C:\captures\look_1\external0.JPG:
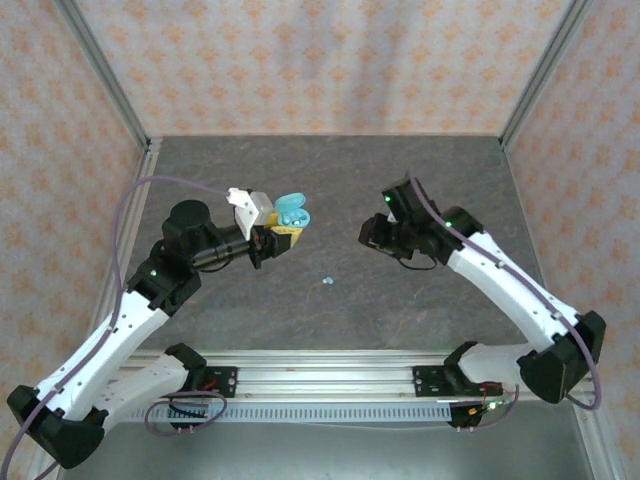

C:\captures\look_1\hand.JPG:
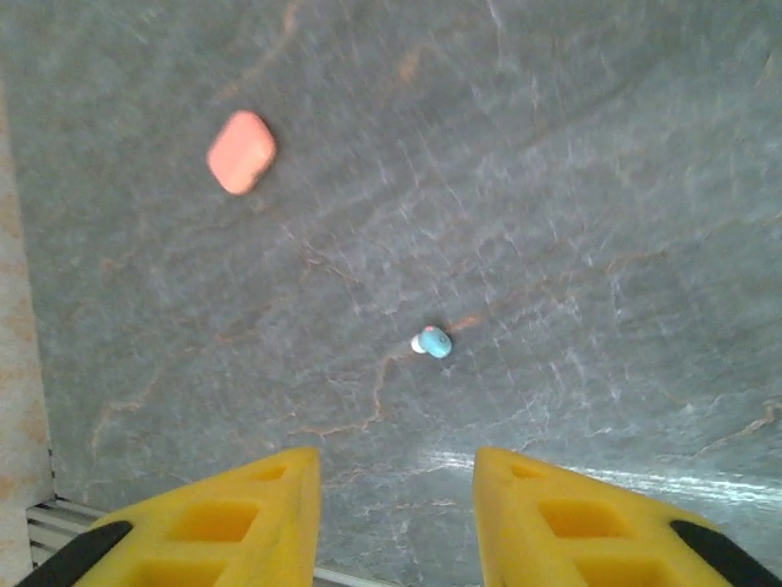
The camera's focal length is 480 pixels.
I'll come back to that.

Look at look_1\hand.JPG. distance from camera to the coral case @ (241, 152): 0.36m
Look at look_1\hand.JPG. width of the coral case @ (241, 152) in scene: 0.05m
